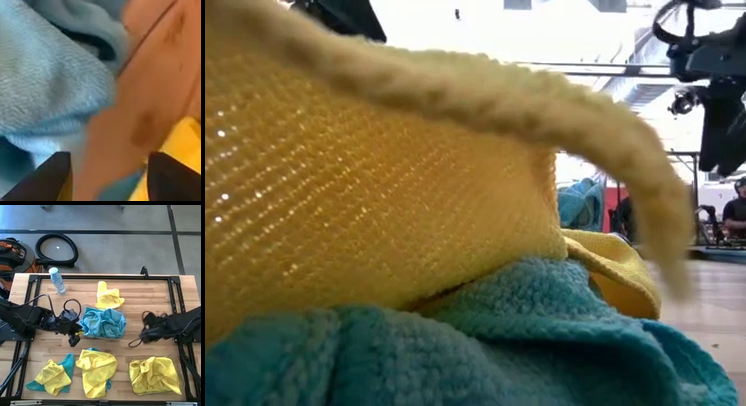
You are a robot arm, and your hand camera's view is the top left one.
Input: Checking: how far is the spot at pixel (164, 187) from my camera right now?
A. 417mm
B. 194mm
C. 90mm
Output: C
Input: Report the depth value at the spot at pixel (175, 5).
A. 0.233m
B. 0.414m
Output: B
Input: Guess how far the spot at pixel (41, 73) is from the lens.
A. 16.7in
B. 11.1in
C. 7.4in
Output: C
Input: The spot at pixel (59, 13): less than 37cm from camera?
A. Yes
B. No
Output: A
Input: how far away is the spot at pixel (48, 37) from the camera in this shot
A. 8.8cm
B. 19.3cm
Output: B
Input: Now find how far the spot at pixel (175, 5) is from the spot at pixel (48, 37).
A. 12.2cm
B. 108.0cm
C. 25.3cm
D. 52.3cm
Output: C
